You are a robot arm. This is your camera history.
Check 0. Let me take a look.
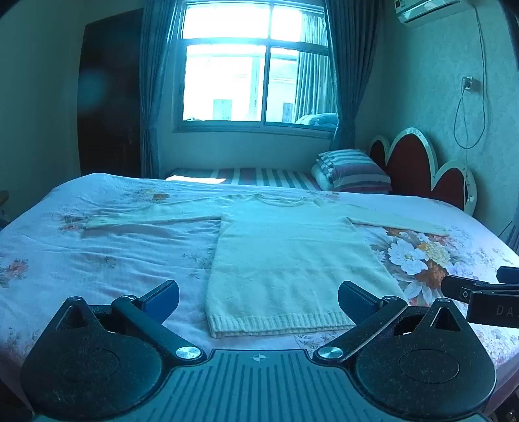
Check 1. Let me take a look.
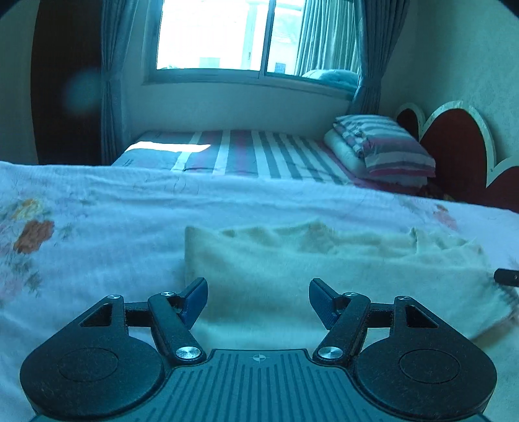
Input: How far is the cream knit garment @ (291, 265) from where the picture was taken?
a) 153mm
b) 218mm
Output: b
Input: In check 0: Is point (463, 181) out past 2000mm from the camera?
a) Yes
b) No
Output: b
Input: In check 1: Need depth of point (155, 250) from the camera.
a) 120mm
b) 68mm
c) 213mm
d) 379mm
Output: c
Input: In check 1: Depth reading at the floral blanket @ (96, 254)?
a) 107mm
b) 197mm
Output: b
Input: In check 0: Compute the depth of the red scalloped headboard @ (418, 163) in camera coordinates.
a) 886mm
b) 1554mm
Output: b
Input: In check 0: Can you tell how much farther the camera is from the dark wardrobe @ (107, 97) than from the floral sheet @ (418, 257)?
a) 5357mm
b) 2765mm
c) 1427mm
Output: c
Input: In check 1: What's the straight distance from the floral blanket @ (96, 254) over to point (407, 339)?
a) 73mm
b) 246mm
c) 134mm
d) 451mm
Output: b
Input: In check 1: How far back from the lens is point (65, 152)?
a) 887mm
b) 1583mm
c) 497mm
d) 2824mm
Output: b
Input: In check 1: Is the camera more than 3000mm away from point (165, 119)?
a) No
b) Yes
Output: a
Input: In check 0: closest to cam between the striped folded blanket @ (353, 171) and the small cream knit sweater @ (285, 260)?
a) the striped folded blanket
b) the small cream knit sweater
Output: b
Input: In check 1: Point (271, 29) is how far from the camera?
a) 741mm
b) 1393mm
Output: b
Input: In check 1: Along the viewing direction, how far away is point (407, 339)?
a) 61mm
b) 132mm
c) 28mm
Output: a
